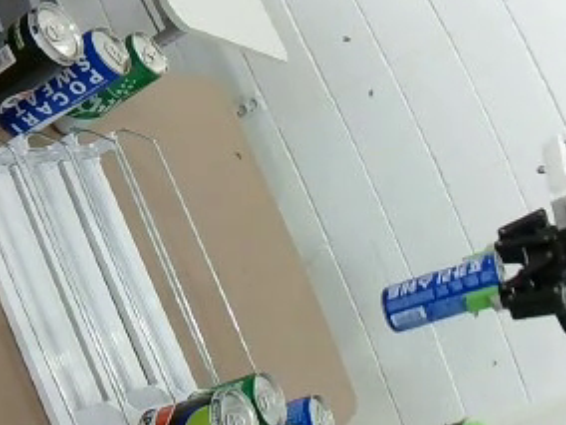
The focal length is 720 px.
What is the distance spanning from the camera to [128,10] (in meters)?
2.03

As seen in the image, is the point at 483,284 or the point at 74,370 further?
the point at 483,284

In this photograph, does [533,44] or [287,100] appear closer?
[533,44]

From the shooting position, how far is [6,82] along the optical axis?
54.1 cm

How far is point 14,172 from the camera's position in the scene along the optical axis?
0.62 meters

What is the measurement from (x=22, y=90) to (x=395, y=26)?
166.9 centimetres

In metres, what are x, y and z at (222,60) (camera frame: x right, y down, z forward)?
(-0.184, -0.477, 2.241)

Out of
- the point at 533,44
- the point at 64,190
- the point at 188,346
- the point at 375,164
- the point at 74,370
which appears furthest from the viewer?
the point at 375,164

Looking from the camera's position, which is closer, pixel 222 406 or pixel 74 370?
pixel 222 406

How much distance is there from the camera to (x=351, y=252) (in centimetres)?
219.7

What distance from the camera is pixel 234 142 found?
114.0 cm

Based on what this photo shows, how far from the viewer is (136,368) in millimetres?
666

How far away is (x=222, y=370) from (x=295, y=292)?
0.31 metres

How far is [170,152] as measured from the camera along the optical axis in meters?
0.93

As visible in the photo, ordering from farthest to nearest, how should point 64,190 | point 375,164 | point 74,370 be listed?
point 375,164
point 64,190
point 74,370

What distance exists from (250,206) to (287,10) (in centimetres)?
123.4

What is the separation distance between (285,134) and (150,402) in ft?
5.34

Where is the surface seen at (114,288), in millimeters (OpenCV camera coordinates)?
(-162, 74, 685)

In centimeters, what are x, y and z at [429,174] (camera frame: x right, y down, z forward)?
(42.9, -10.9, 208.2)

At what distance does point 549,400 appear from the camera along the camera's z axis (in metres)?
1.99

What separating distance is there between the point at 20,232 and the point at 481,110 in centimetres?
165.4

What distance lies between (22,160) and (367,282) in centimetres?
166.6

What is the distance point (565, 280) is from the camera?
0.67m
